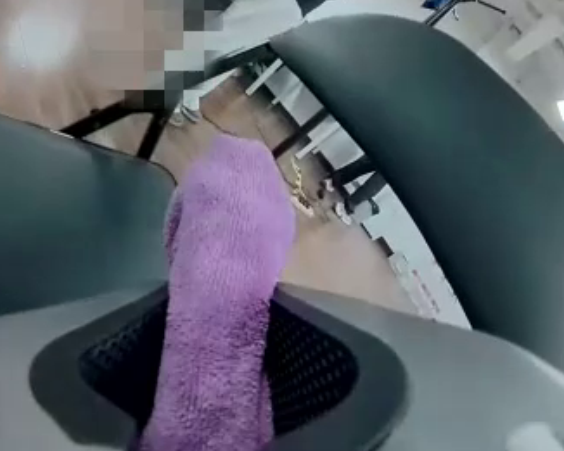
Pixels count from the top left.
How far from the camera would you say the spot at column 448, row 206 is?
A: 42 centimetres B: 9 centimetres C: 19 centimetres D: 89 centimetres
C
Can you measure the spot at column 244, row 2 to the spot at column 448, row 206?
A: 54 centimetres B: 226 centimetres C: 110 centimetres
C
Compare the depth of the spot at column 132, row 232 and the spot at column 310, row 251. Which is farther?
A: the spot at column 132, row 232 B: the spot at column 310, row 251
B
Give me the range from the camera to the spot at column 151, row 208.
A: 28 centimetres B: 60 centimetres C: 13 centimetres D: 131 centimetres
A
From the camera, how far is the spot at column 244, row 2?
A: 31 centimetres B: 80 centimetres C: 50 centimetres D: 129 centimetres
B
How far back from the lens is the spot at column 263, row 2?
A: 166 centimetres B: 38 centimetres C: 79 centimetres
C
